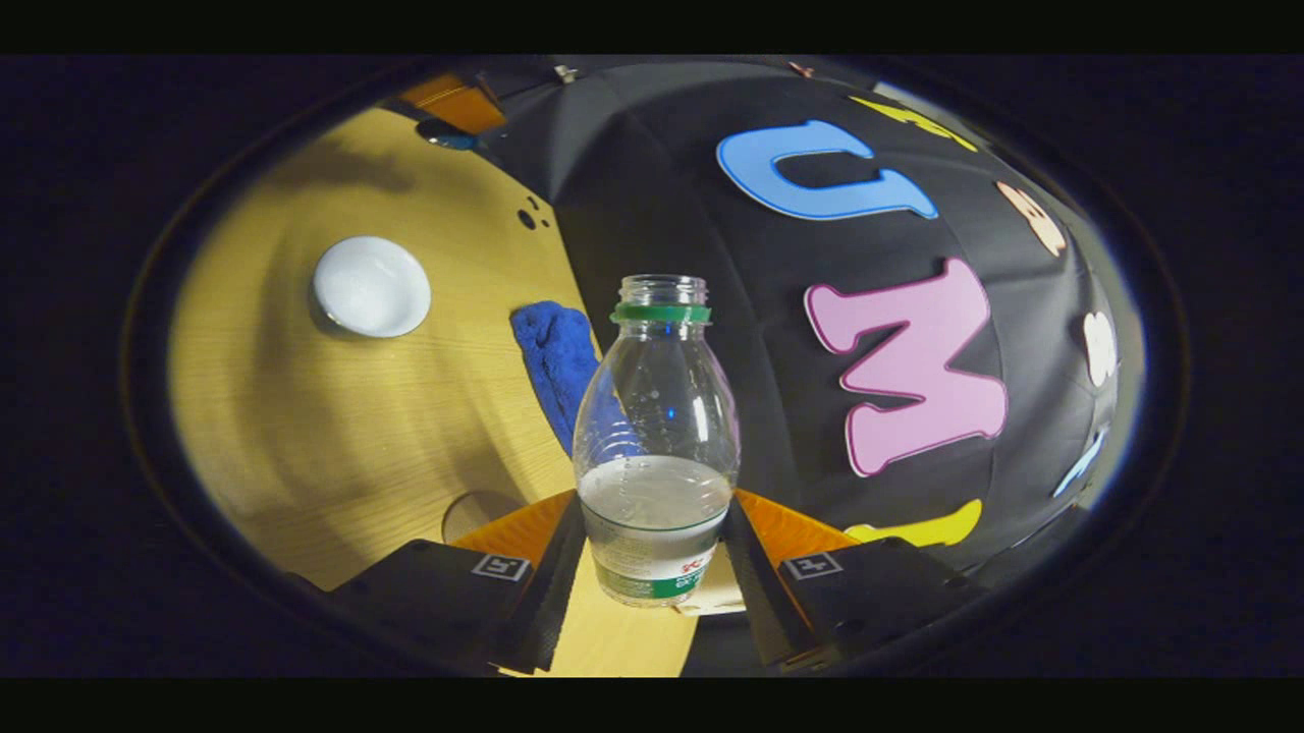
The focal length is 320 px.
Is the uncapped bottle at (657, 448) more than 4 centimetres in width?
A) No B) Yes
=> B
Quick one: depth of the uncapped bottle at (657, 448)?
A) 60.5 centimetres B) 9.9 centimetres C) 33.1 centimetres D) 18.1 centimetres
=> B
